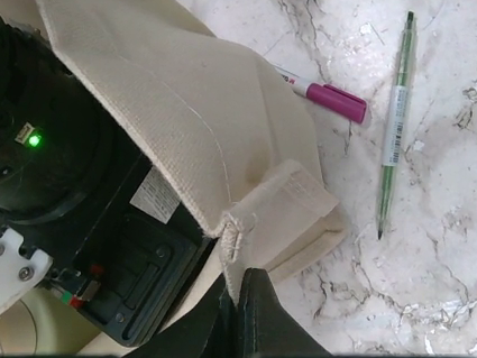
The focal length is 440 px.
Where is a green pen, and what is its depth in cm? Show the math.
Location: (401, 89)
Edge pixels: (378, 238), (412, 13)
Size in the image = √((412 - 378)² + (238 - 13)²) = 228 px
Physical size ≈ 13.9 cm
Distance = focal length × physical size / size in the image = 440 × 13.9 / 228 = 26.8 cm
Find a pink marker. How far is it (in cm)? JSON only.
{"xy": [336, 100], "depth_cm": 28.2}
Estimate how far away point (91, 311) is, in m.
0.183
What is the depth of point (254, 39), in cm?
31.5
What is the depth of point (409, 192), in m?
0.272
